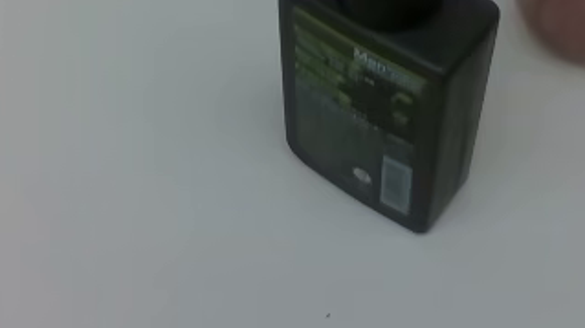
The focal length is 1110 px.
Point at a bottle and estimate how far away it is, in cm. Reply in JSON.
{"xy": [387, 41], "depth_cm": 32.4}
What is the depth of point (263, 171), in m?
0.420
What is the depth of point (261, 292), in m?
0.389
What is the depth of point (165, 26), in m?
0.463
